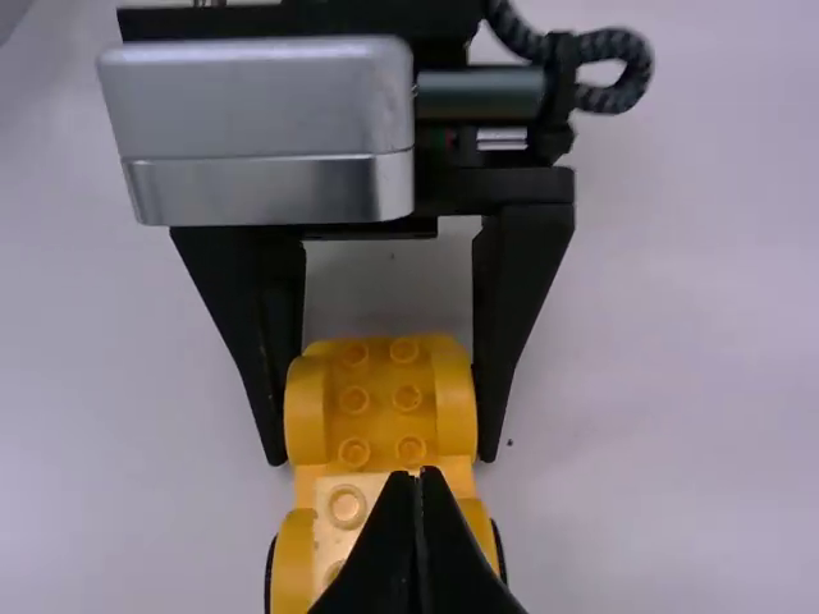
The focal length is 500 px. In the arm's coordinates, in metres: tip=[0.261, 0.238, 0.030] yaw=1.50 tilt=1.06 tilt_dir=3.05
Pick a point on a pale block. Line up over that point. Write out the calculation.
Pale block: pixel (344, 498)
Where the gripper would land: (407, 558)
Gap right in the picture: about -0.018 m
Gap up in the picture: about 0.011 m
Picture right, in the arm's axes = (cos(yaw), sin(yaw)) = (cos(1.50), sin(1.50)) = (0.071, 0.997)
Picture up, in the arm's axes = (-sin(yaw), cos(yaw)) = (-0.997, 0.071)
Move = gap right * picture right + gap up * picture up = -0.018 * (0.071, 0.997) + 0.011 * (-0.997, 0.071) = (-0.012, -0.017) m
Target = tip + move = (0.261, 0.238) + (-0.012, -0.017) = (0.249, 0.221) m
Distance to move = sqrt((-0.012)^2 + (-0.017)^2) = 0.021 m
Already lined up (within 0.02 m)? 0.021 >= 0.02, so no
